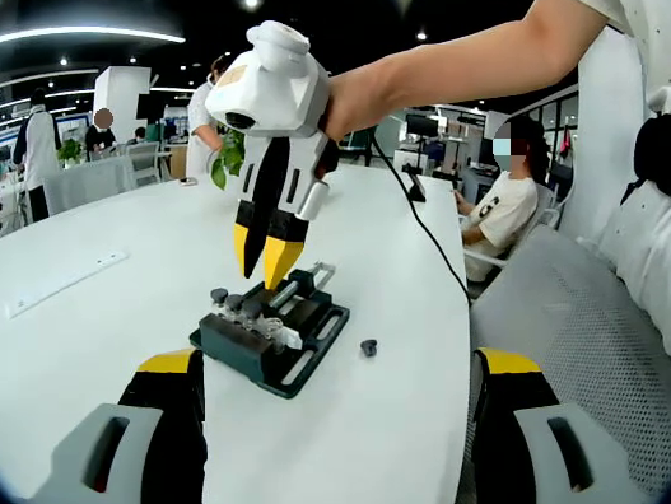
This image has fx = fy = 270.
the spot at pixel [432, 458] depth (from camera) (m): 0.16
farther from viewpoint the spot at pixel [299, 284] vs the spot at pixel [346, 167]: spot at pixel [346, 167]
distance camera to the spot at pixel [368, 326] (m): 0.32
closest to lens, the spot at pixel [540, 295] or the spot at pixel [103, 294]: spot at pixel [540, 295]
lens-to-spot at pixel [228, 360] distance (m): 0.23
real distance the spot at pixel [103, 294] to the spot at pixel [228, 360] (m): 0.26
